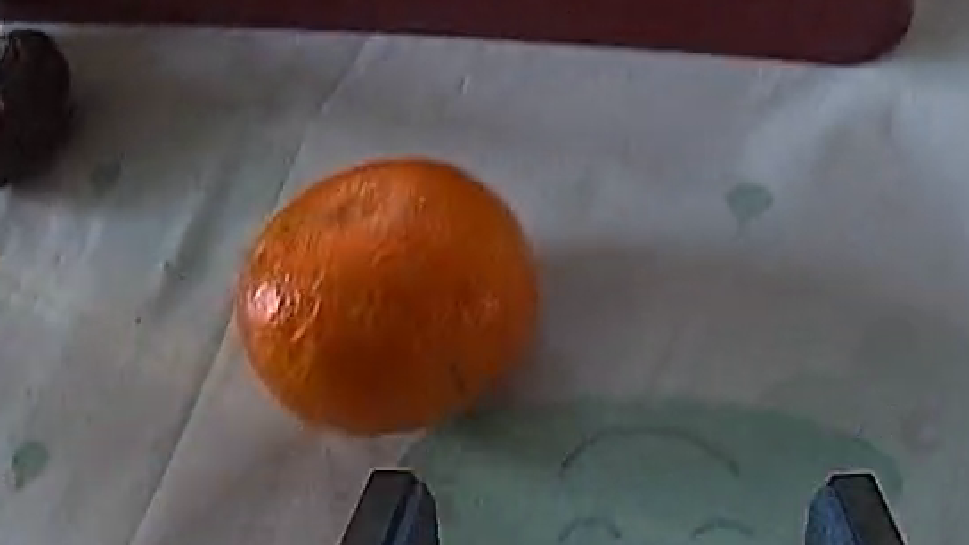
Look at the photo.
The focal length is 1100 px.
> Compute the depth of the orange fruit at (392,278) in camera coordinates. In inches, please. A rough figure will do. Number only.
5
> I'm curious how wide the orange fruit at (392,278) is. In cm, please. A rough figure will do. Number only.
4
